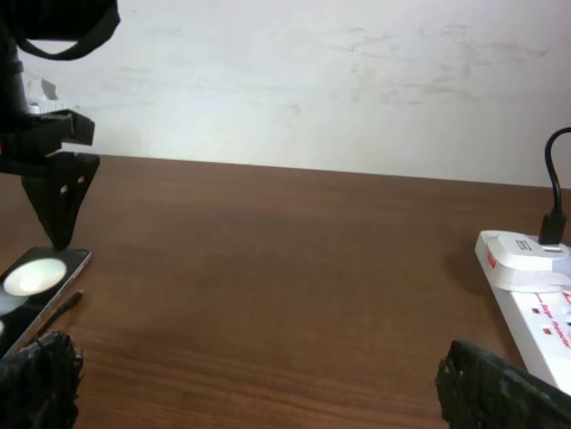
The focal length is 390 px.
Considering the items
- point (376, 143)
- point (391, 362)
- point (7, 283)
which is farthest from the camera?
point (376, 143)

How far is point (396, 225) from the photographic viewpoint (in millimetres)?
487

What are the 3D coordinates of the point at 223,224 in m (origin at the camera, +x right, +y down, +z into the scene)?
(-0.079, 0.013, 0.479)

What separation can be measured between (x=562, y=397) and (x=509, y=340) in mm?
307

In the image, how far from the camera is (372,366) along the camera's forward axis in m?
0.30

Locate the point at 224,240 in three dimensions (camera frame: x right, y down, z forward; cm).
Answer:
(-7.2, 3.0, 44.9)

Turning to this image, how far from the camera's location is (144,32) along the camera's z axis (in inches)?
22.33

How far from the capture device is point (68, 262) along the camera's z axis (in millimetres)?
393

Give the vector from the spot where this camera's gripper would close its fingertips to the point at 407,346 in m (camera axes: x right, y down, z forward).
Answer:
(0.105, 0.073, 0.226)

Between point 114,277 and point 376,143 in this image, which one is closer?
point 114,277

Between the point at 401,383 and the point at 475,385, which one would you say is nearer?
the point at 475,385

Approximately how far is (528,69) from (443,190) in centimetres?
18.9

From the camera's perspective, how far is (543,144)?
1.870 feet

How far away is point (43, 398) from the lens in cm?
7.9

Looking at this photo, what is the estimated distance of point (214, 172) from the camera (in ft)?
2.03

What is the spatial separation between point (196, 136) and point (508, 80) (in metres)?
0.46

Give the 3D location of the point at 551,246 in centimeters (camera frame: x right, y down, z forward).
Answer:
(22.9, 2.7, 34.5)

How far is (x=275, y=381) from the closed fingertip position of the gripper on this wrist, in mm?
210

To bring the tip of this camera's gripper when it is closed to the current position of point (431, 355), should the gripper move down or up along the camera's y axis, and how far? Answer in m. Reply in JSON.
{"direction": "down", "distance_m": 0.078}

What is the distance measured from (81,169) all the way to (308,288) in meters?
0.23

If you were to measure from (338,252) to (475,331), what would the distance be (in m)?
0.15

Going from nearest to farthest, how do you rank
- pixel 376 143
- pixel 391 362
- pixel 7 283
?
pixel 391 362
pixel 7 283
pixel 376 143

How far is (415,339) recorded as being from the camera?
32.7cm

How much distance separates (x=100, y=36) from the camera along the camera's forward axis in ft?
0.96

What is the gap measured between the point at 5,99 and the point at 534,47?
59.3 cm

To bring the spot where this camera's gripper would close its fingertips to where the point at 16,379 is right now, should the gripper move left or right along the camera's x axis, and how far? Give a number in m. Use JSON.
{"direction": "left", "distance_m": 0.045}

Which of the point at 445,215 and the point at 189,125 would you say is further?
the point at 189,125
